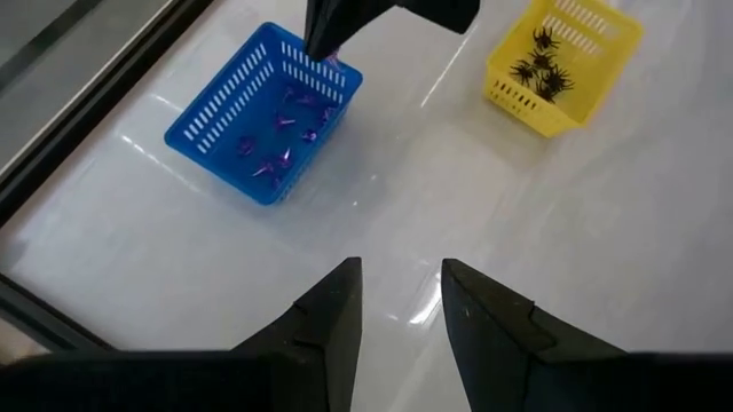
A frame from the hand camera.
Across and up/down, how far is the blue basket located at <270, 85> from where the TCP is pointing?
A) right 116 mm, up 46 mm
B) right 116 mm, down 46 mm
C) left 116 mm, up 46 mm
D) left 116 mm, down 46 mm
C) left 116 mm, up 46 mm
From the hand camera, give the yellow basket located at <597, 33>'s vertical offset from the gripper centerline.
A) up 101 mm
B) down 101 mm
A) up 101 mm
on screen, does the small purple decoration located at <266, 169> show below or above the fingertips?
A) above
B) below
A) above
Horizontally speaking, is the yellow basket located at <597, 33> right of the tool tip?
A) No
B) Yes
B) Yes
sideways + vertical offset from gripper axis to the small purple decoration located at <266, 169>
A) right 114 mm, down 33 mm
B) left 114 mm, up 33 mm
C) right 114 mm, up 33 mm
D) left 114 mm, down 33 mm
D) left 114 mm, down 33 mm
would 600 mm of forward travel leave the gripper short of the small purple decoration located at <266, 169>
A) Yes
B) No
B) No
